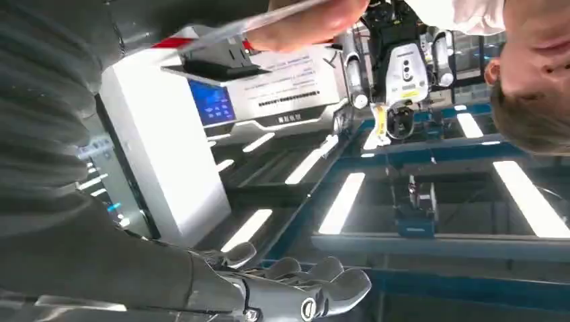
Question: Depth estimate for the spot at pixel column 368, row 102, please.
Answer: 6.5 feet

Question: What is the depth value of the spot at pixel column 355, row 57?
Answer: 6.1 feet

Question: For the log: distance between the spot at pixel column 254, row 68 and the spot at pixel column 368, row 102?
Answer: 3.0 feet

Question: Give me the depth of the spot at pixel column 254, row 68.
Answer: 4.6 feet

